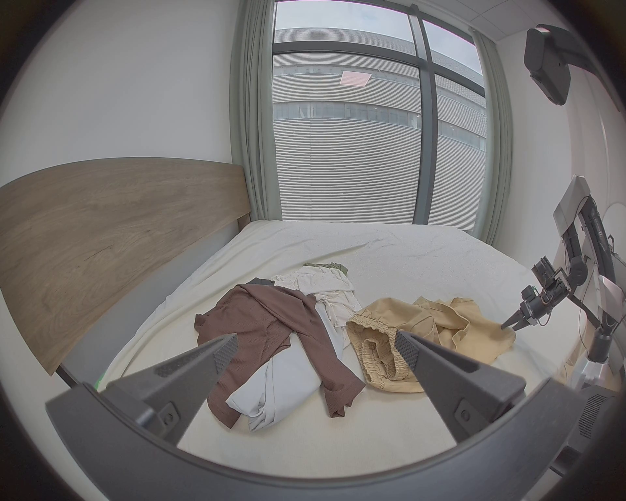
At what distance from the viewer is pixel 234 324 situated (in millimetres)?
350

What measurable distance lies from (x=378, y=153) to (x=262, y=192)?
1070mm

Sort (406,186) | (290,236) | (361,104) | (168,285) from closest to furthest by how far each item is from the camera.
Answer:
(168,285), (290,236), (361,104), (406,186)

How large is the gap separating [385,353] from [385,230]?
1034 millimetres

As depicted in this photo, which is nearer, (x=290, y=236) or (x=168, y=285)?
(x=168, y=285)

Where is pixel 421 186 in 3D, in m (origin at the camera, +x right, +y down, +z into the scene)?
(1.049, -0.619, 1.395)

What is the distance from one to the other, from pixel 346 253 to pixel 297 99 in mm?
1378

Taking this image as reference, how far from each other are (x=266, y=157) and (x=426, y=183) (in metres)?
1.422

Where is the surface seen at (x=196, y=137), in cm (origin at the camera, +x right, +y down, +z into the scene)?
(-64.6, -63.2, 71.6)

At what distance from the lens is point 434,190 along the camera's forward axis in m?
1.345

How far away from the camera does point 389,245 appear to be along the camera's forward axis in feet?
3.008

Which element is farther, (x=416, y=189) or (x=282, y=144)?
(x=416, y=189)

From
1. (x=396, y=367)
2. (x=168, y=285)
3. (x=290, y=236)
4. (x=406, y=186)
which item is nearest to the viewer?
(x=396, y=367)

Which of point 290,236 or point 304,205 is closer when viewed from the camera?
point 290,236

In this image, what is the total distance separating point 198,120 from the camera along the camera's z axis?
69.0 centimetres

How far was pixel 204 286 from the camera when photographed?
1.742 feet

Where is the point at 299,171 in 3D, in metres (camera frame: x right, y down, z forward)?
(-0.114, -0.693, 1.386)

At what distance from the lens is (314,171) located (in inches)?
54.75

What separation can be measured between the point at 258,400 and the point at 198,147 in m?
1.134

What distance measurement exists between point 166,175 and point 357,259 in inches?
34.73

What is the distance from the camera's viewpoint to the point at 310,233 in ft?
3.607

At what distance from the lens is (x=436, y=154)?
117.4 centimetres

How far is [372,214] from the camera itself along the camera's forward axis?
60.47 inches
